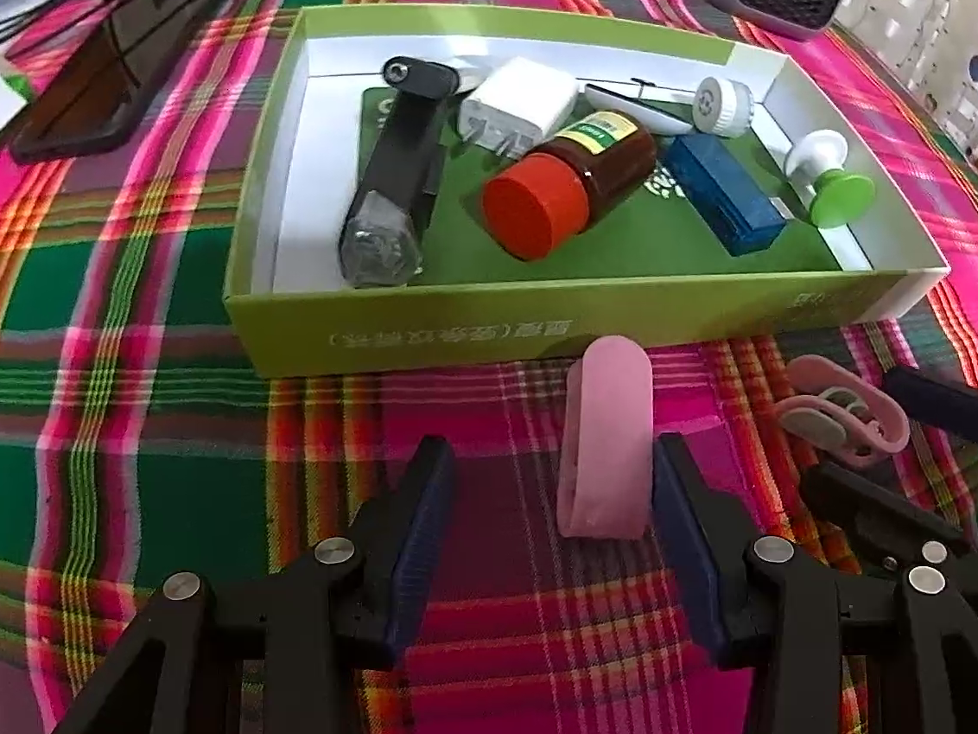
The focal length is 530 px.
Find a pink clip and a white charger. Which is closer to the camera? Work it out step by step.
Pink clip: at (606, 441), depth ≈ 11.5 cm
White charger: at (519, 108), depth ≈ 17.6 cm
Comparison: 11.5 < 17.6
Closer: pink clip
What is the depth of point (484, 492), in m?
0.123
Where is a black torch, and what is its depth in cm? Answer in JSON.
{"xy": [398, 173], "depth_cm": 13.6}
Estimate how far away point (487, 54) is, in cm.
21.0
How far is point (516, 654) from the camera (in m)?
0.102
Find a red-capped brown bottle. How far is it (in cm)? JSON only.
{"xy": [567, 181], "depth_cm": 14.5}
